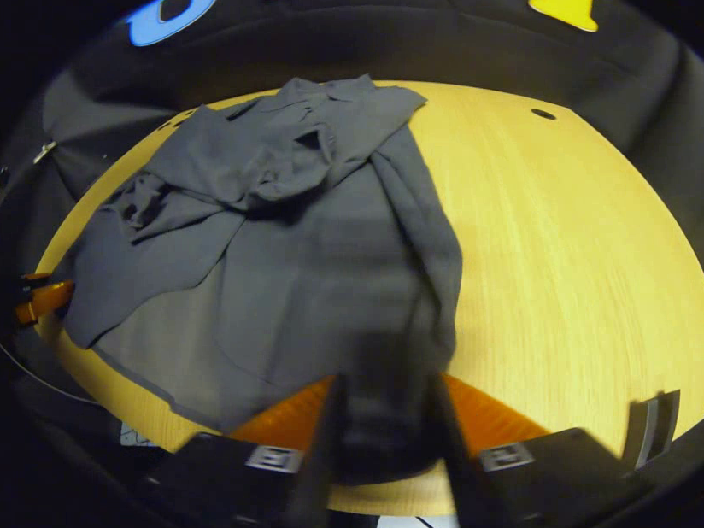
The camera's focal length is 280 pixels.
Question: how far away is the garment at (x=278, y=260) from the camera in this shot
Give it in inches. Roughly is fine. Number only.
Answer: 8

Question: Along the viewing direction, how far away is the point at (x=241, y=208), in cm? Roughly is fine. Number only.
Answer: 22

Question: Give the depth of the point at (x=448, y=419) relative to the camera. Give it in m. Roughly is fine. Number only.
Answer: 0.08

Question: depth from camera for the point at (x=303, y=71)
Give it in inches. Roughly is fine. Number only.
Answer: 19

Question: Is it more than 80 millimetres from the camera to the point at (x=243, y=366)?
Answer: Yes.

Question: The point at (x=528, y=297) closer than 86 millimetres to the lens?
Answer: No.

